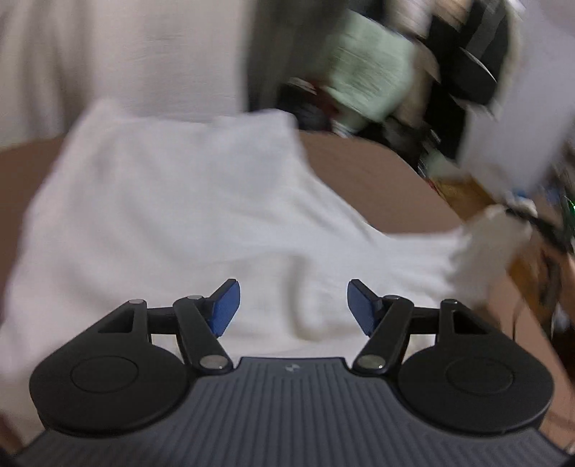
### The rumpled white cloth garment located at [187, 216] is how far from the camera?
32cm

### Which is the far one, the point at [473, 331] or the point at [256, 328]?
The point at [256, 328]

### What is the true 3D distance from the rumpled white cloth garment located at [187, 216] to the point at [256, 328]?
17cm

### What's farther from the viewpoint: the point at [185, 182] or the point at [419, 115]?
The point at [419, 115]

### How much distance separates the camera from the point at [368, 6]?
75cm

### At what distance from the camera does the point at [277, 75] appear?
85cm

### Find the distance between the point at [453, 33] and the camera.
82cm

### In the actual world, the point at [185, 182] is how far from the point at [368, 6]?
102cm

